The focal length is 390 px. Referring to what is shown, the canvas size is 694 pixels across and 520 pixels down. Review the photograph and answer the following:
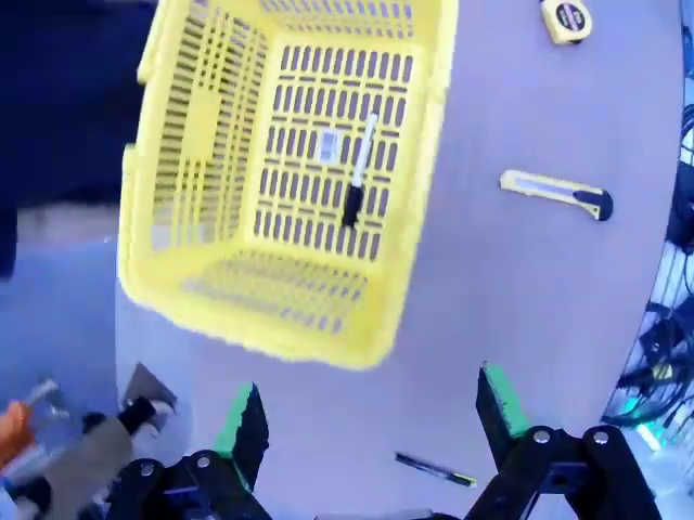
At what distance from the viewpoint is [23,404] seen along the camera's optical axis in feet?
5.708

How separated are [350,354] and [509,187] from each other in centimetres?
26.3

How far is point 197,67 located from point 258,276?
8.80 inches

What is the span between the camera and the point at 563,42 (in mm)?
357

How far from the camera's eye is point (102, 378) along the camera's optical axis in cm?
184.8

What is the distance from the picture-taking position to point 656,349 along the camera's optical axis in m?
0.510

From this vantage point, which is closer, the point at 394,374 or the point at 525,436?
the point at 525,436

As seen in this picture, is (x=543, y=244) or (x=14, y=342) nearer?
(x=543, y=244)

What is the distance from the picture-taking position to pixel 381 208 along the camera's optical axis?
44.8cm

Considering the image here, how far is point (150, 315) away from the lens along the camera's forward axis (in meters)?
1.652

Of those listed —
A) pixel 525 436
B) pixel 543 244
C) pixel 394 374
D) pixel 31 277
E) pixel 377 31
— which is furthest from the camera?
pixel 31 277

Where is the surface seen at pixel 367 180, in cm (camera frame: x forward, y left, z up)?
(44.3, -2.5, 9.7)

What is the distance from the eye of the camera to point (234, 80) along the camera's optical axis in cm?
39.0

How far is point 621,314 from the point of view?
1.328 feet

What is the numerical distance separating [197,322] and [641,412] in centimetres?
71.8

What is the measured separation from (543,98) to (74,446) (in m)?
1.858

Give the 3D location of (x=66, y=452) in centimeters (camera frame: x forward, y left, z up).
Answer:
(116.9, 112.5, -75.9)

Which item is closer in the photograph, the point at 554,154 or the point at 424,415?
the point at 554,154

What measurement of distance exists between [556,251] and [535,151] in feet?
0.392

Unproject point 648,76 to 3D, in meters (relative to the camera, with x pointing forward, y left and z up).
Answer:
(0.342, -0.379, 0.235)

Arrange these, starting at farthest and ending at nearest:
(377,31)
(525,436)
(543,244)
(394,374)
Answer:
1. (394,374)
2. (543,244)
3. (377,31)
4. (525,436)

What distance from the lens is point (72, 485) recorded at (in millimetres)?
1054

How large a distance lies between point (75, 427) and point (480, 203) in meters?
2.814
